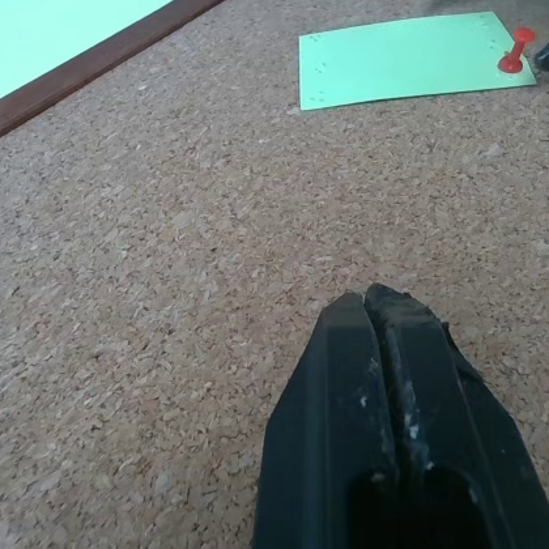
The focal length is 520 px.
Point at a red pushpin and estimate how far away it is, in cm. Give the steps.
Position in the image: (524, 35)
Edge pixels: (508, 72), (528, 29)
Span in the image = √((528 − 508)² + (72 − 29)²) = 47 px
Actual span ≈ 1.5 cm
Depth = focal length × actual span / span in the image = 520 × 1.5 / 47 = 16.6 cm
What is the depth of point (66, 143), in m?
0.16
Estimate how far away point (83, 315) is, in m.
0.11
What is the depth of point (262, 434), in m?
0.09
